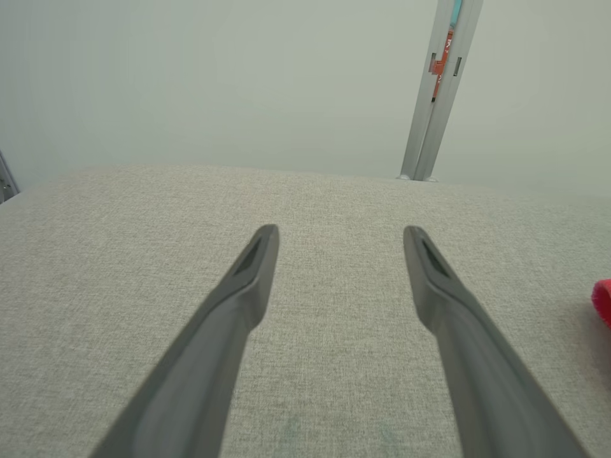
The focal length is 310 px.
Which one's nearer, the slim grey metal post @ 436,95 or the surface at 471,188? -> The surface at 471,188
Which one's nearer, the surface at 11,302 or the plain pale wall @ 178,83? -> The surface at 11,302
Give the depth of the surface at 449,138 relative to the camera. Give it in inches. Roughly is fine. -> 26 in
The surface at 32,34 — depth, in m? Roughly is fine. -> 0.60 m
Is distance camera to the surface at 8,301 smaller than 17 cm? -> No
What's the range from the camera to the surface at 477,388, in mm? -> 58 mm
